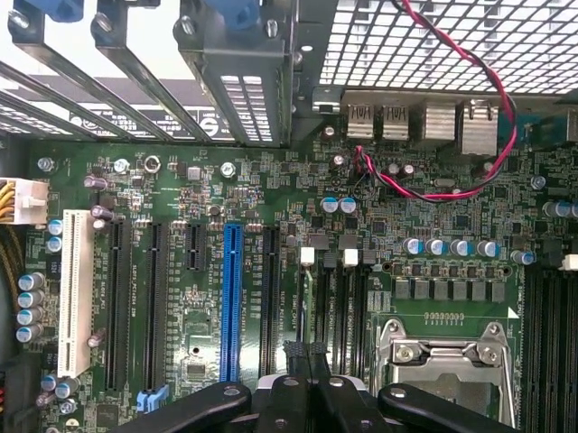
Along the viewing direction, how far away is the spot at column 82, row 40 (centimeters)? 9.0 centimeters.
Taking depth into account, what's the distance between the spot at column 479, row 87 and the spot at column 137, row 240 (centimeters)? 18.6 centimeters.
Verify: the spot at column 257, row 128 has smaller depth from the camera than the spot at column 137, row 240. Yep.
So how far is the spot at column 97, row 406 from the spot at column 222, row 221 (centimeters)? 12.4 centimeters.
checking depth order, the spot at column 97, row 406 or the spot at column 479, row 87 nearer the camera? The spot at column 479, row 87.
How far off is the spot at column 222, row 221 from whoever took this picture (centimeters)? 19.7 centimeters.
camera to the spot at column 391, row 191 distance pls
I need it in centimeters. 18.8 centimeters.
How far is the spot at column 257, row 128 to the spot at column 391, row 191 (centimeters)? 7.8 centimeters.
